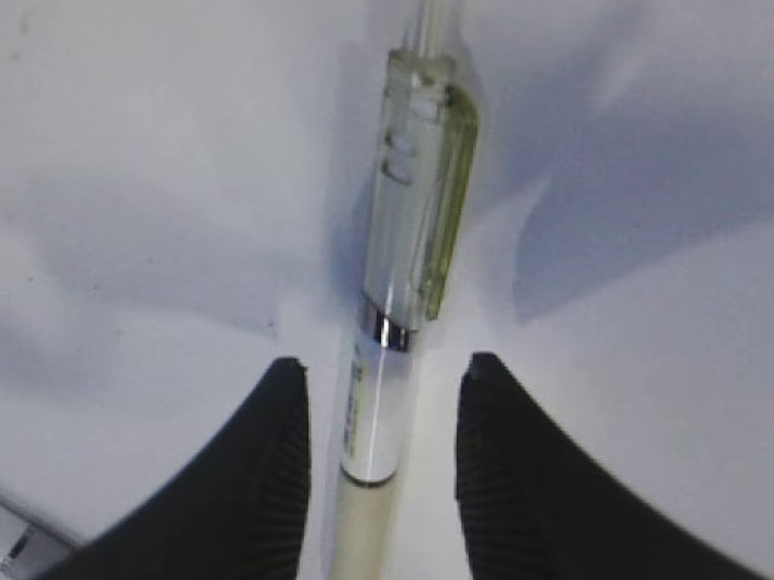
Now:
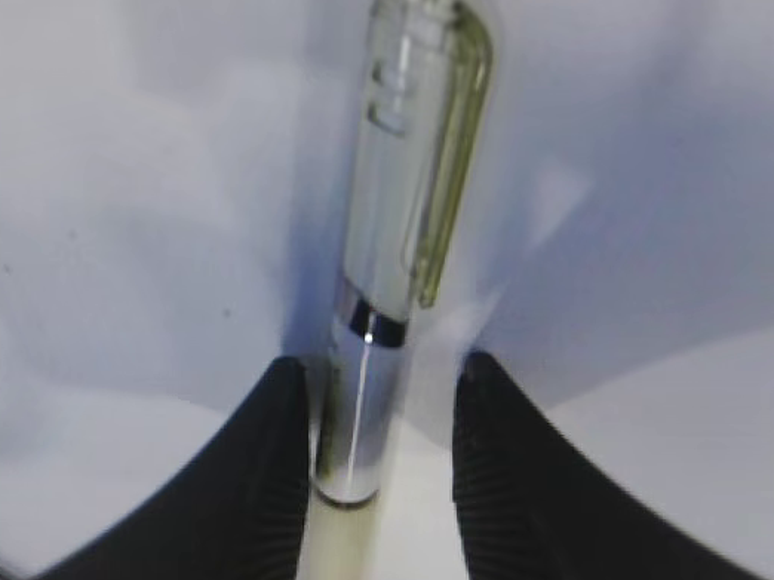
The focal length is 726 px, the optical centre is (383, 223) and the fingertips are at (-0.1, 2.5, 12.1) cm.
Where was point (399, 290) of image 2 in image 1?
[409, 304]
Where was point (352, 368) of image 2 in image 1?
[371, 368]
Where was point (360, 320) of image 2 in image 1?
[377, 329]
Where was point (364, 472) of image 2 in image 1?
[383, 450]
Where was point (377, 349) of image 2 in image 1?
[391, 352]
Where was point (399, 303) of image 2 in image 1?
[409, 315]
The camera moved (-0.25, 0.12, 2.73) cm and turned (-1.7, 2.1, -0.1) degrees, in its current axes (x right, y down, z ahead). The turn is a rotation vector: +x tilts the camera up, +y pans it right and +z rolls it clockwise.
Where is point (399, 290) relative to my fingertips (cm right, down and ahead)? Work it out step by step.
Match in image 1: (409, 304)
Lens distortion: small
Without the rotation = (409, 304) rotated by (1.7, -2.1, 0.1) degrees = (382, 282)
Disparity in x = 382 - 399 = -17 px
Pixels from centre = 382 - 383 = -1 px
Depth = (focal length · move right - pixels from centre · move ahead) / disparity = (726 · (-0.25) - (-1) · 2.73) / (-17) = (-181.5 - (-2.73)) / (-17) = -178.77 / (-17) = 10.5 cm
Right of the camera = (x - centre x) · depth / focal length = (399 - 383) · 10.5 / 726 = 0.2 cm
Down from the camera = (y - centre y) · depth / focal length = (290 - 223) · 10.5 / 726 = 1.0 cm
Offset = (right, down, depth) - fingertips = (0.2, 1.0, 10.5) - (-0.1, 2.5, 12.1) = (0.3, -1.5, -1.6) cm
Between the fingers? no
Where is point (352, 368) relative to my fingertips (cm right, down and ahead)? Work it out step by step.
Match in image 1: (371, 368)
Lens distortion: small
Without the rotation = (371, 368) rotated by (1.7, -2.1, 0.1) degrees = (344, 346)
Disparity in y = 346 - 368 = -22 px
Pixels from centre = 346 - 223 = 123 px
Depth = (focal length · move down - pixels from centre · move ahead) / disparity = (726 · 0.12 - 123 · 2.73) / (-22) = (87.12 - 335.79) / (-22) = -248.67 / (-22) = 11.3 cm
Right of the camera = (x - centre x) · depth / focal length = (352 - 383) · 11.3 / 726 = -0.5 cm
Down from the camera = (y - centre y) · depth / focal length = (368 - 223) · 11.3 / 726 = 2.3 cm
Offset = (right, down, depth) - fingertips = (-0.5, 2.3, 11.3) - (-0.1, 2.5, 12.1) = (-0.4, -0.2, -0.8) cm
Between the fingers? yes
